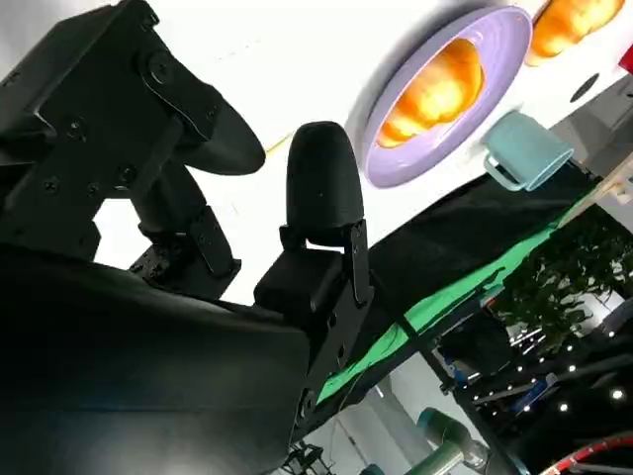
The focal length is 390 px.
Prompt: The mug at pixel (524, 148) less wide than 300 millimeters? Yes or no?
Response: Yes.

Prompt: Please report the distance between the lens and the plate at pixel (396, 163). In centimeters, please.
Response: 41.9 centimeters.

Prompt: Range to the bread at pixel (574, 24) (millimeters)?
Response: 366 millimeters.

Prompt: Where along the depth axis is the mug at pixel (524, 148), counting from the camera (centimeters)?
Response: 52.0 centimeters.

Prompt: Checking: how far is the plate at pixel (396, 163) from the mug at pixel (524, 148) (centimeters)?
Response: 22.4 centimeters.

